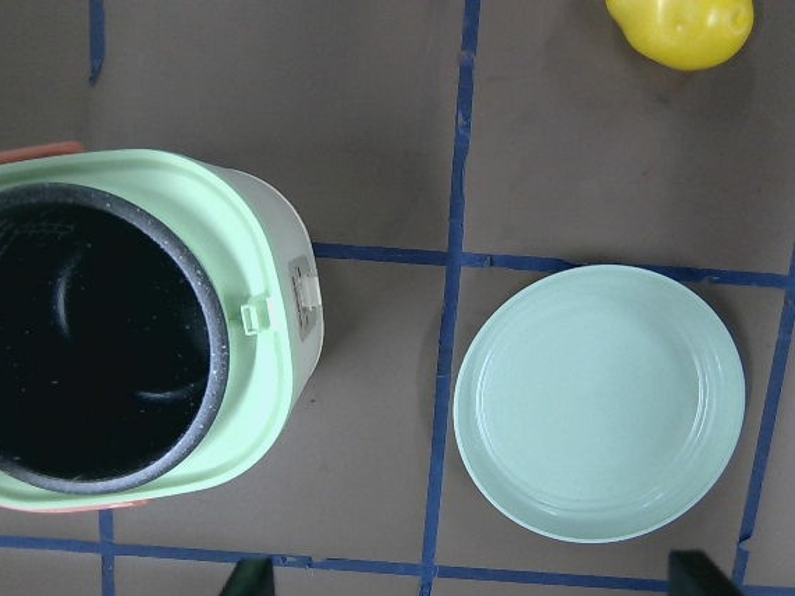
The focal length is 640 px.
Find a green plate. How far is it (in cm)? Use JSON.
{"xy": [600, 396], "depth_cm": 46.1}
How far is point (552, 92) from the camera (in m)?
0.427
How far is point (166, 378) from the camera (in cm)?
39.7
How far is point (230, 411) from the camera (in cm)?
30.6
